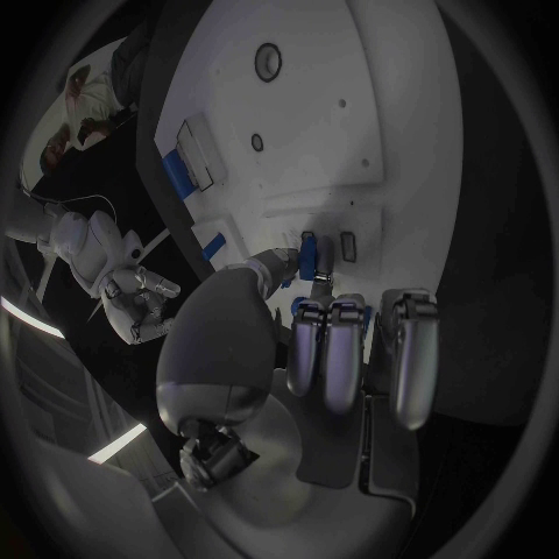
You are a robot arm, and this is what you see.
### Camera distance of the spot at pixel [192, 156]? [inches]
5.8 in

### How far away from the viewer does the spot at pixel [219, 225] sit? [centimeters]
21.4 cm

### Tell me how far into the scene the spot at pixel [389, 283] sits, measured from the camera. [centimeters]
12.2 cm

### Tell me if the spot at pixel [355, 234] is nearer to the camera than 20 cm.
yes

